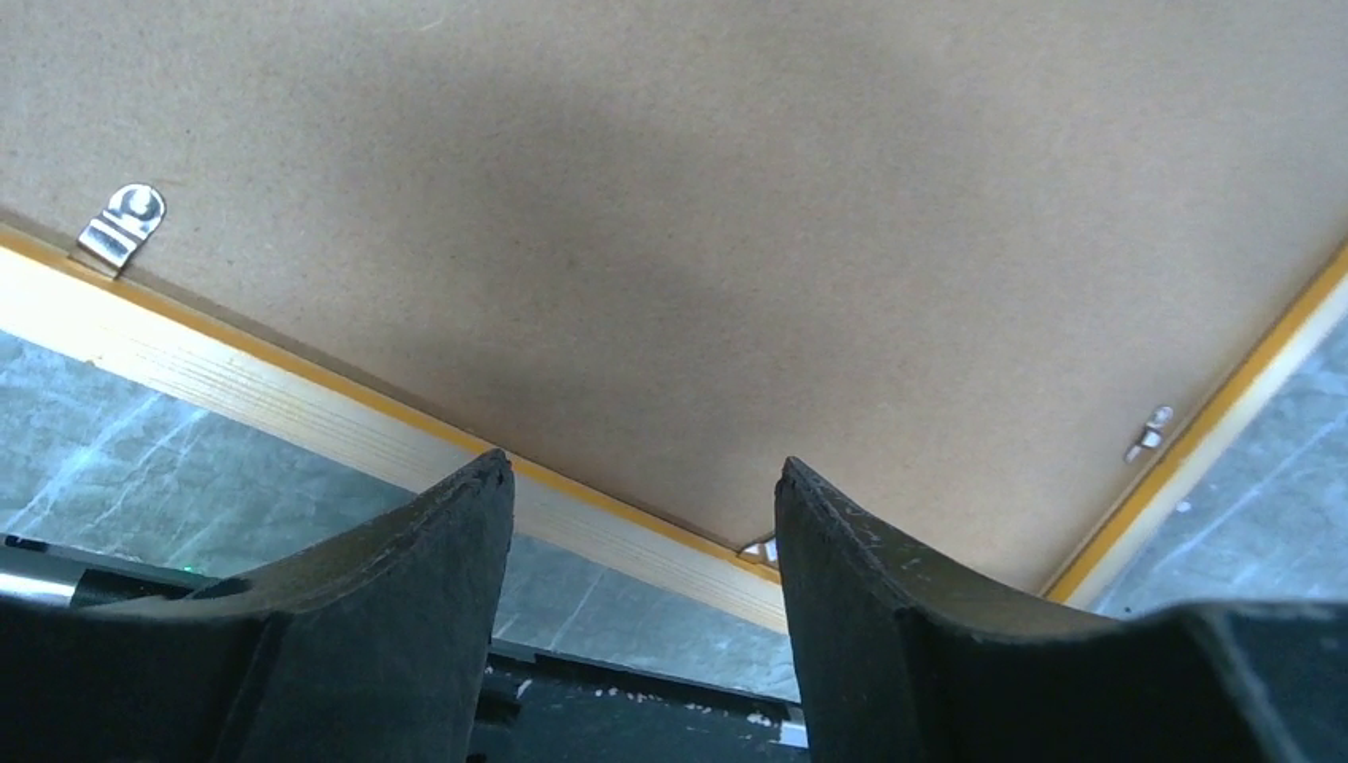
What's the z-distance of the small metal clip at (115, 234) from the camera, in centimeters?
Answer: Approximately 12.6 cm.
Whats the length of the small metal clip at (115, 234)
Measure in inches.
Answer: Around 0.7 in, longest side.
